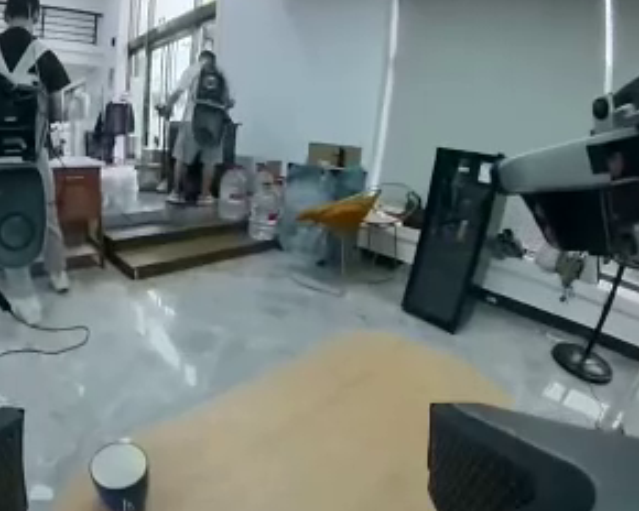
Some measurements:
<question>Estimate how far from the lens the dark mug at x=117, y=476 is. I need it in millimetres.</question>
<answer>roughly 342 millimetres</answer>
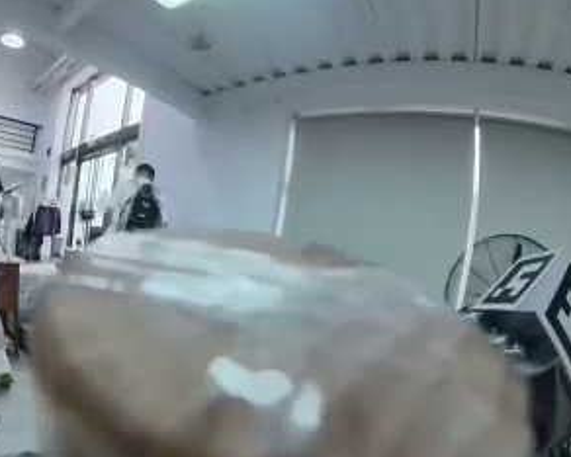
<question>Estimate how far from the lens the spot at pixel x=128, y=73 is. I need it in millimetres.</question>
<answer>roughly 2821 millimetres</answer>
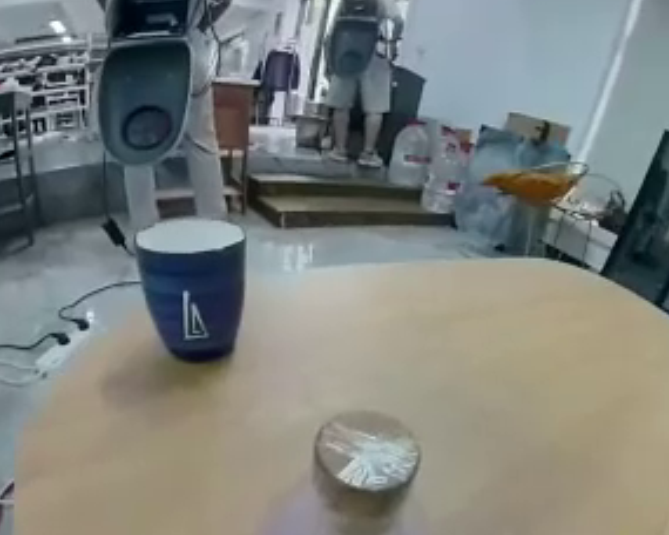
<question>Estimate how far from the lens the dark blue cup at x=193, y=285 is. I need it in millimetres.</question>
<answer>roughly 244 millimetres</answer>
